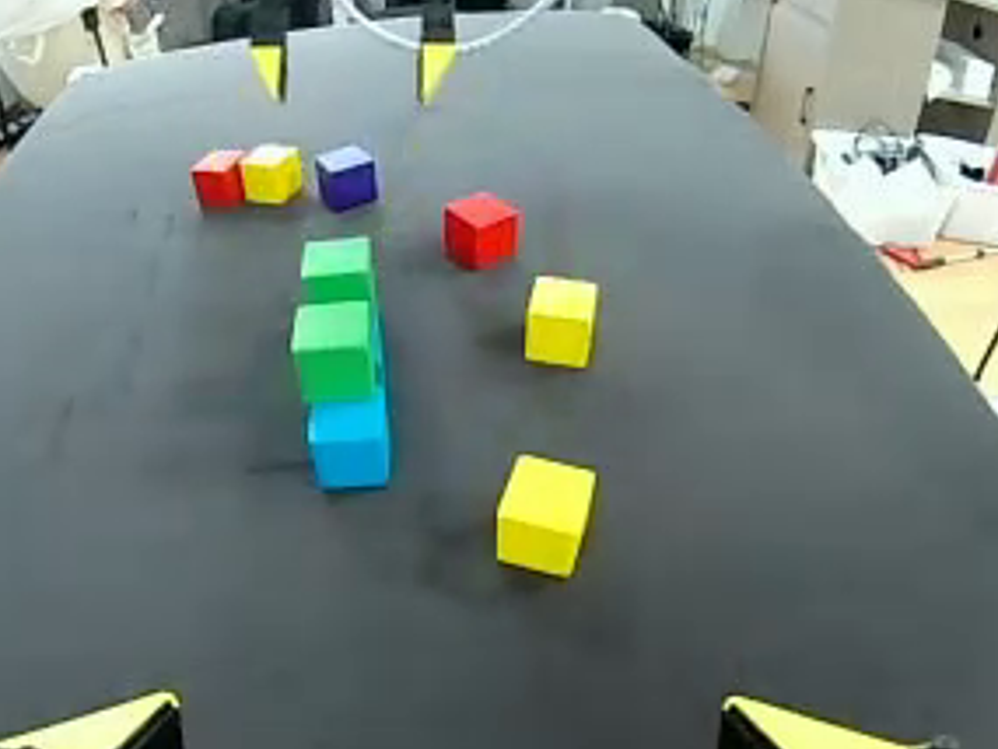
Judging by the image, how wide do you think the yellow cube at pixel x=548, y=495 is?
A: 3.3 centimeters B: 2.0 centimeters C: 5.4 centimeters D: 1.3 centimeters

A

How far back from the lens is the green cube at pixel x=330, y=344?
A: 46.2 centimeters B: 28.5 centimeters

B

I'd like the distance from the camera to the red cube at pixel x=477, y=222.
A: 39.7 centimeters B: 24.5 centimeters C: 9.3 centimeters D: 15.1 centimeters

A

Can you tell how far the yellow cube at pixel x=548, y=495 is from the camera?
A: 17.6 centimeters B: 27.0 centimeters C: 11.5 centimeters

B

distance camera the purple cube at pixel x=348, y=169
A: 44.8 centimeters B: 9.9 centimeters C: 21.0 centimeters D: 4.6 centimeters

A

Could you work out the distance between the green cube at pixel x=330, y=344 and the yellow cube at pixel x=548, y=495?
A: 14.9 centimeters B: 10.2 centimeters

B

